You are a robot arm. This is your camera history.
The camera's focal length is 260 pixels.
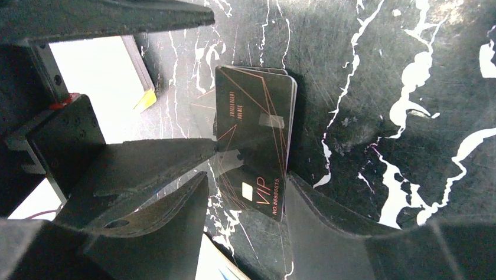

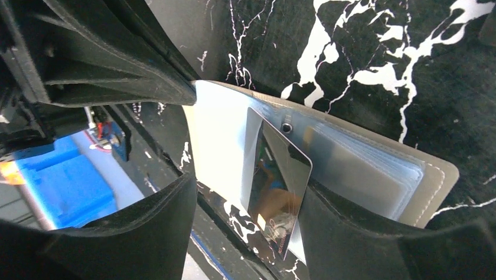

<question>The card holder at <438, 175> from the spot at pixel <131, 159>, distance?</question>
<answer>My estimate is 36 cm.</answer>
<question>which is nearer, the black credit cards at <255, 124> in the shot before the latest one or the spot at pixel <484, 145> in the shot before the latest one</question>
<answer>The spot at pixel <484, 145> in the shot before the latest one is closest.</answer>
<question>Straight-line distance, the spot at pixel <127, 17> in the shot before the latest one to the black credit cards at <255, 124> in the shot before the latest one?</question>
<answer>roughly 8 cm</answer>
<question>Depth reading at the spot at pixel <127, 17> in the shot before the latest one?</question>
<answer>Its depth is about 10 cm.</answer>
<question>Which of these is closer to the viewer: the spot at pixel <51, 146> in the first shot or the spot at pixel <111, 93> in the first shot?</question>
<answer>The spot at pixel <51, 146> in the first shot is closer.</answer>
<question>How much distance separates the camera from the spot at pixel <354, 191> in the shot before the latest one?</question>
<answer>About 13 cm.</answer>
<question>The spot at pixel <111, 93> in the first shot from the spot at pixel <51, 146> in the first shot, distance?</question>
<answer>The distance is about 19 cm.</answer>
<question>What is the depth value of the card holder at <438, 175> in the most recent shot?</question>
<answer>Depth: 10 cm.</answer>
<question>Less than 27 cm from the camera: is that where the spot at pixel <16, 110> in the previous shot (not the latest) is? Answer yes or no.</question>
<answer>yes</answer>
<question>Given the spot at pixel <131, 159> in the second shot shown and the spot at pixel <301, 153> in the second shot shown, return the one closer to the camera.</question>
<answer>The spot at pixel <301, 153> in the second shot shown.</answer>
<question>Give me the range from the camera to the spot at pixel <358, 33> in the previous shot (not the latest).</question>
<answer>The depth is 10 cm.</answer>
